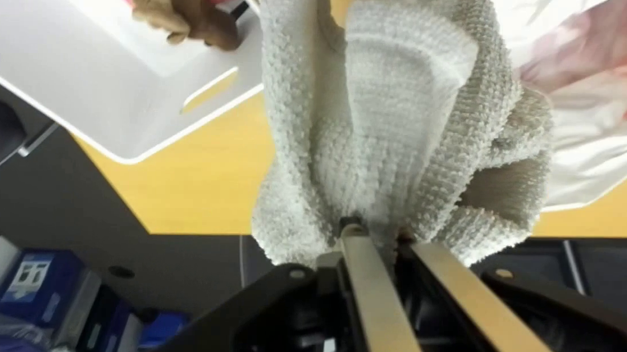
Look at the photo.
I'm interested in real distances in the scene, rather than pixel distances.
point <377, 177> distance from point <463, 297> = 0.052 m
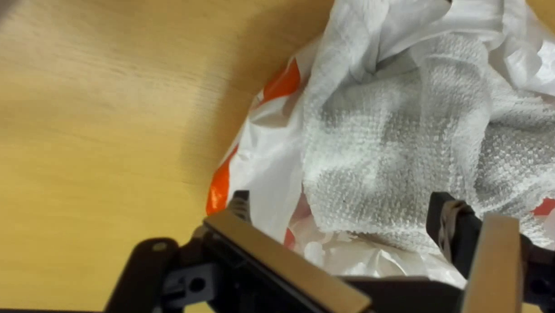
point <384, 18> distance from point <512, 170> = 0.129 m
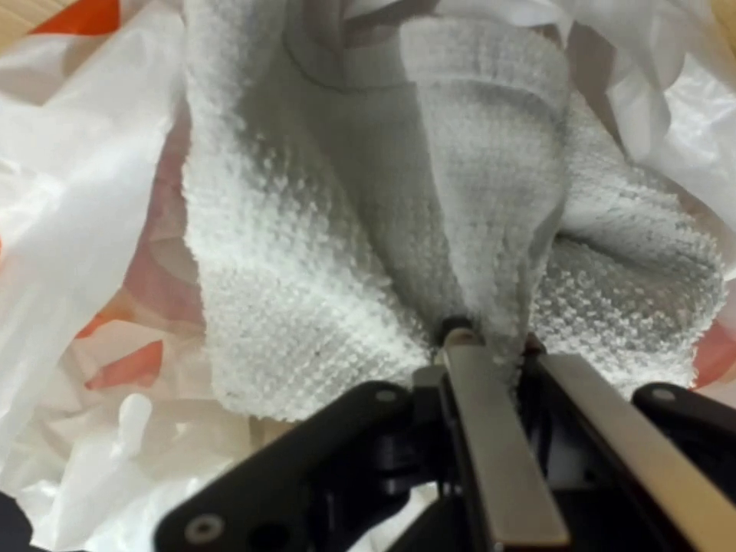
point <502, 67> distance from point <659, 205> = 0.059 m
